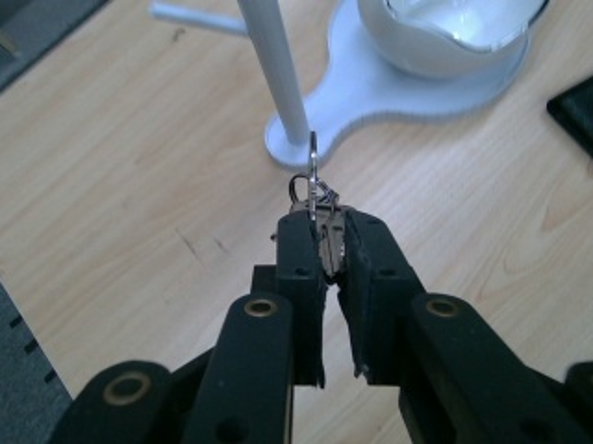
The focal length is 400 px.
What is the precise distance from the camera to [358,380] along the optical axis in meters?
0.288

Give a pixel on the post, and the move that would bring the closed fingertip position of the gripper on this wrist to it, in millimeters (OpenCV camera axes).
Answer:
(275, 63), offset (-20, -103, 128)

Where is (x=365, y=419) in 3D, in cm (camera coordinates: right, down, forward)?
(4.8, 13.8, 28.1)

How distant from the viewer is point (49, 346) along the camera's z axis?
328 mm

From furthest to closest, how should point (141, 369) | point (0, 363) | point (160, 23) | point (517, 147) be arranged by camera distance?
1. point (0, 363)
2. point (160, 23)
3. point (517, 147)
4. point (141, 369)

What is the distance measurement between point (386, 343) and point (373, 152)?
27.4 centimetres

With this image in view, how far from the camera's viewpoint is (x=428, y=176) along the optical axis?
1.062ft

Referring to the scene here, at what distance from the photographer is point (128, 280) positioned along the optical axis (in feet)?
1.100

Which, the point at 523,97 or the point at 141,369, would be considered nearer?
the point at 141,369

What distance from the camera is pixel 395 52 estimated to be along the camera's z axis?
29.1 centimetres

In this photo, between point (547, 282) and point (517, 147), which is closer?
point (547, 282)

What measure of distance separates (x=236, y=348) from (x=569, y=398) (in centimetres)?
4.9

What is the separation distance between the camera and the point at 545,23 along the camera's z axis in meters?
0.348

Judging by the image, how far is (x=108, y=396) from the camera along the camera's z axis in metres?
0.055

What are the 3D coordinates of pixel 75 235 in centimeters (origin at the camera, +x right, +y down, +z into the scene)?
(-19.9, 1.2, 35.5)

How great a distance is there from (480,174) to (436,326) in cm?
28.4

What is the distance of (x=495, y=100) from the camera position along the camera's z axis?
0.334m

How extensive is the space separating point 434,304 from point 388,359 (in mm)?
16
